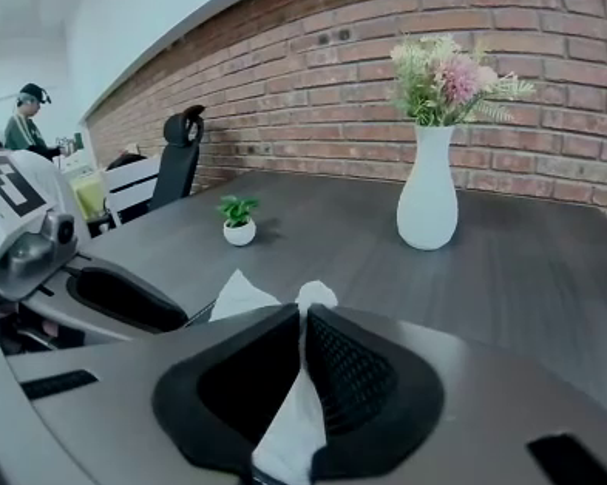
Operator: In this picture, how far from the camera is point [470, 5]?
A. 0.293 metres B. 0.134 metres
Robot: A.
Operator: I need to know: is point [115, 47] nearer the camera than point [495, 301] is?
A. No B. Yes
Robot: A.
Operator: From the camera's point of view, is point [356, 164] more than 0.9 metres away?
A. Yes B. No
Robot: B.
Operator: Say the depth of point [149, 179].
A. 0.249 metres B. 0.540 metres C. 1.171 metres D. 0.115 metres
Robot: C.
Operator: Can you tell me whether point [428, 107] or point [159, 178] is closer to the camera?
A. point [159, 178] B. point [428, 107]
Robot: B.
